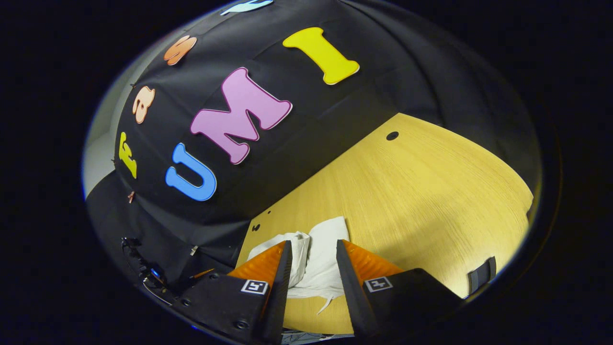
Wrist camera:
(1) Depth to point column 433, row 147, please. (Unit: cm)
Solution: Depth: 33.1 centimeters.
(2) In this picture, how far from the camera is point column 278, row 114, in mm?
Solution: Roughly 530 millimeters.
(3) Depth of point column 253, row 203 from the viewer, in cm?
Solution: I'd estimate 79.3 centimeters.
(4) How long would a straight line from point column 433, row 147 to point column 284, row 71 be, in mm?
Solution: I get 568 millimeters.
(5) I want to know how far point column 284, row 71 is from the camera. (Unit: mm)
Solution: It's about 426 millimeters away.
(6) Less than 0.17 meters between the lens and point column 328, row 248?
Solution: Nope.
